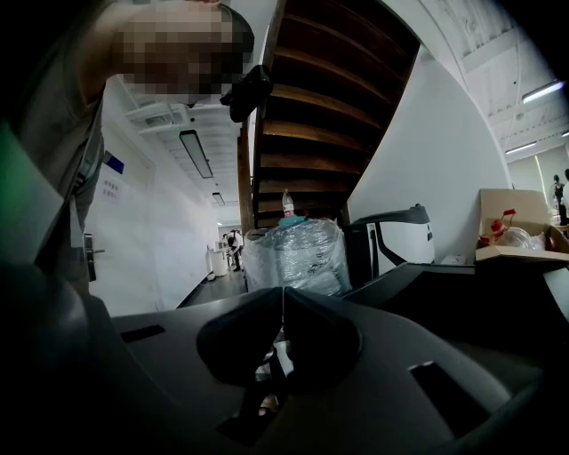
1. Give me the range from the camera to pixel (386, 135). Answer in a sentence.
The distance between the lens and pixel (386, 135) is 1.02 m.
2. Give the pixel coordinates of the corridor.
(224, 284)
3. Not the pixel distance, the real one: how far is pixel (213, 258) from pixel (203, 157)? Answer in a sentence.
In the real scene, pixel (213, 258) and pixel (203, 157) are separated by 2.94 m, point to point.
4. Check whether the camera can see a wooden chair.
no
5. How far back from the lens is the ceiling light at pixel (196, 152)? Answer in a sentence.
From where the picture was taken, the ceiling light at pixel (196, 152) is about 1.52 m away.
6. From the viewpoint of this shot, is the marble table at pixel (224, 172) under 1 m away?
The camera can't see the marble table from here.
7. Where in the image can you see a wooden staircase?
(311, 134)
